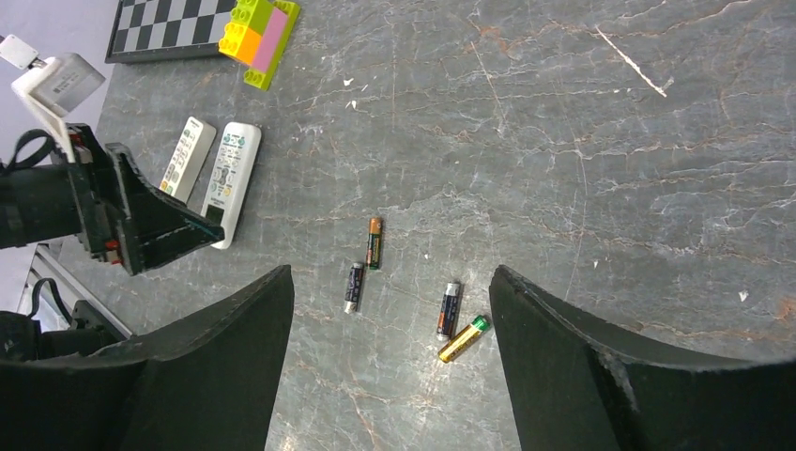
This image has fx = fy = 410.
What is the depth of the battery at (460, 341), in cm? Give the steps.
Real size ≈ 4.3 cm
Opposite edges: (441, 360), (485, 319)
Size in pixels = √((485 - 441)² + (360 - 319)²) = 60 px
Depth = focal length × real size / size in pixels = 410 × 4.3 / 60 = 29.4 cm
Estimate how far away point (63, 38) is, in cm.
62.6
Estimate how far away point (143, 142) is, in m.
0.561
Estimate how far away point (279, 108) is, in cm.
42.4
